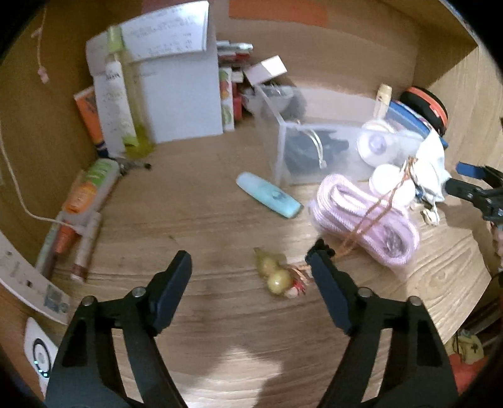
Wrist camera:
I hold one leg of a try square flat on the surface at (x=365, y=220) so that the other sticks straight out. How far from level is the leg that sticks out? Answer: approx. 77 degrees
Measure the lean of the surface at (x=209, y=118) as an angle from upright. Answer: approx. 2 degrees
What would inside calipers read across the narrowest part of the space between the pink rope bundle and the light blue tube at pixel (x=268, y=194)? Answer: approx. 1.0 cm
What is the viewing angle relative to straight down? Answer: approx. 43 degrees
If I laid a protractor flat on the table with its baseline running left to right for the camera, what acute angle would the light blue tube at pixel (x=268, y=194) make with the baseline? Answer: approx. 41 degrees
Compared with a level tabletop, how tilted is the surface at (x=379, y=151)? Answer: approx. 85 degrees
